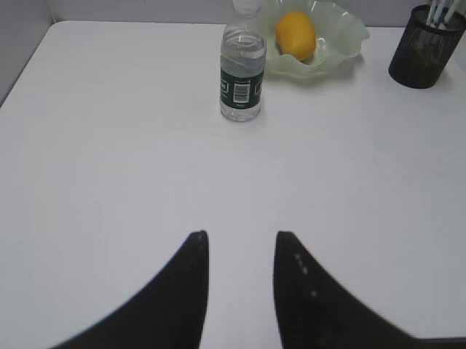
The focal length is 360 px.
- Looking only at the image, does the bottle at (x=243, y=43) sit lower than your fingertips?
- no
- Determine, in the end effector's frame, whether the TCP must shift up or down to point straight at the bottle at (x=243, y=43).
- up
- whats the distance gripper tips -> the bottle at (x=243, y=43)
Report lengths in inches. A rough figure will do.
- 14 in
